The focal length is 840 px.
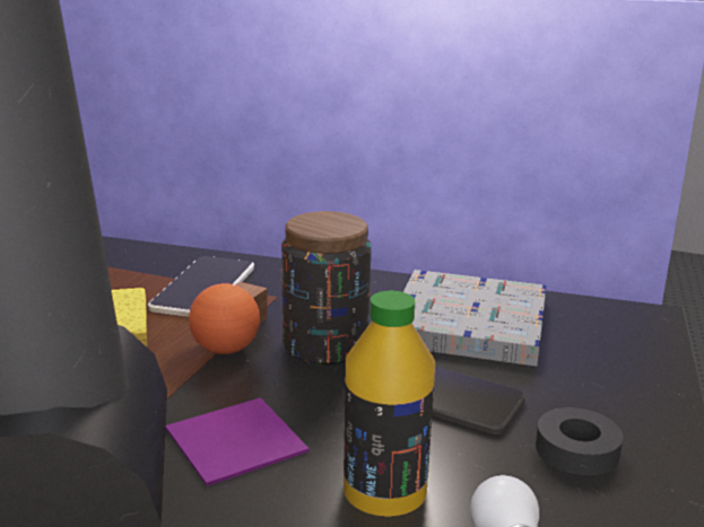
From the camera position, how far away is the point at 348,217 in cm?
79.3

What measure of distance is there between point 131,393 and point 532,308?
0.59 m

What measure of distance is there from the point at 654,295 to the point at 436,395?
1.932 ft

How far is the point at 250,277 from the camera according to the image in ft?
3.21

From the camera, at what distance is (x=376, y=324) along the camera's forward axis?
1.846 feet

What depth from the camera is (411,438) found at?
1.884ft

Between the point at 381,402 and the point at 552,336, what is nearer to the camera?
the point at 381,402

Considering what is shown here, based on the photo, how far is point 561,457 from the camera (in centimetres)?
64.4

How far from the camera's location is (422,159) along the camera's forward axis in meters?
1.21

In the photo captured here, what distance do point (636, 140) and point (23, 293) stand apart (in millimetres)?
990

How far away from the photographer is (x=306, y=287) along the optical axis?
0.76m

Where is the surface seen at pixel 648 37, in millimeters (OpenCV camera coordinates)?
(378, -289, 1071)

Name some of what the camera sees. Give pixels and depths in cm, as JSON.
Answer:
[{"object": "phone", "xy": [197, 281], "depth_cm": 94.0}, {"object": "bulb", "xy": [511, 526], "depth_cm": 53.6}, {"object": "ball", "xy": [224, 318], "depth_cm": 76.6}]

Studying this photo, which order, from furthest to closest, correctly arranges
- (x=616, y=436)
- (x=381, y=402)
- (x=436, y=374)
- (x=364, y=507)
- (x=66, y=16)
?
(x=66, y=16) > (x=436, y=374) > (x=616, y=436) > (x=364, y=507) > (x=381, y=402)

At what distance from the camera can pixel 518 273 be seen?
4.051ft

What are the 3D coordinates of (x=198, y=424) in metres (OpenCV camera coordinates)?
(-0.126, 0.132, 0.689)

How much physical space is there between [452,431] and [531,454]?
6.6 cm

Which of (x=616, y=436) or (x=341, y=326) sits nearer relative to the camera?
(x=616, y=436)
